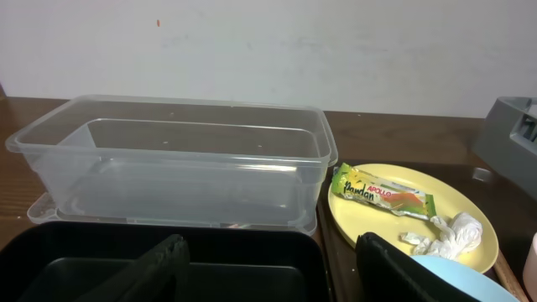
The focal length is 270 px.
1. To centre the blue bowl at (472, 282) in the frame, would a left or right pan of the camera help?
right
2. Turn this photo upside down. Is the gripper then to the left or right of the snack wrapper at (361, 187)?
right
